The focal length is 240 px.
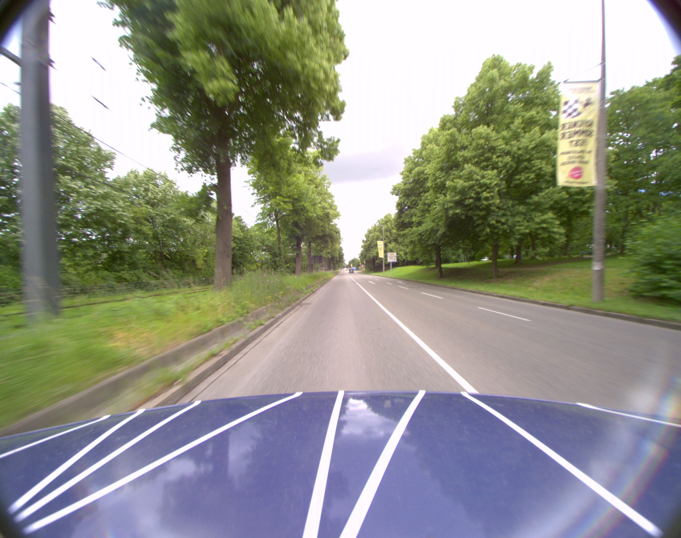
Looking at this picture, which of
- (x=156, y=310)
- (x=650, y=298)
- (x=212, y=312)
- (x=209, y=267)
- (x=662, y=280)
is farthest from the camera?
(x=209, y=267)

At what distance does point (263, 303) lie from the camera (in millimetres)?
8240

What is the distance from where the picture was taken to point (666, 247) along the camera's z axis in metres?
8.02

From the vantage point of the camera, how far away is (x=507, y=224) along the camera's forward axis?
589 inches

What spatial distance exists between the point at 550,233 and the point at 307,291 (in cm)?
1495

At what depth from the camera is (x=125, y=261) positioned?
21.9 metres

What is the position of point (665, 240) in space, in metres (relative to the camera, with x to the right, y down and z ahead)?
(10.75, -1.03, 7.93)

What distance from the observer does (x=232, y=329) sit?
5374mm

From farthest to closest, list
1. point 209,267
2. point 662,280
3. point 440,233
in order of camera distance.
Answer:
point 209,267 → point 440,233 → point 662,280

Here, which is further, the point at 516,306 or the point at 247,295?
the point at 516,306

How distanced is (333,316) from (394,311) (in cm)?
232

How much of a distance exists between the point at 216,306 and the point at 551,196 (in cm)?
1762

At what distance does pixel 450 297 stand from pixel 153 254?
34.1 m

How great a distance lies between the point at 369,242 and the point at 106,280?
65661 mm

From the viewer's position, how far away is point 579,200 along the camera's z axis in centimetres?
1371

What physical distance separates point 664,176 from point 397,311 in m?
28.4

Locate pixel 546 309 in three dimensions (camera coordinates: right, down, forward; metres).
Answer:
(7.91, 1.44, 9.25)

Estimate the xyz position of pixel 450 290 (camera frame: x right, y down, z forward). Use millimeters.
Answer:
(7806, 1323, 17208)

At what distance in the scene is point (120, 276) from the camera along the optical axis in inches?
819

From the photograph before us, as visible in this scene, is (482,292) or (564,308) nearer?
(564,308)

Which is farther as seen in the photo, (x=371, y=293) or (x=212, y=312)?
(x=371, y=293)

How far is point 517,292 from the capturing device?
1297cm

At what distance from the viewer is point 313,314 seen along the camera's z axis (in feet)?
30.2
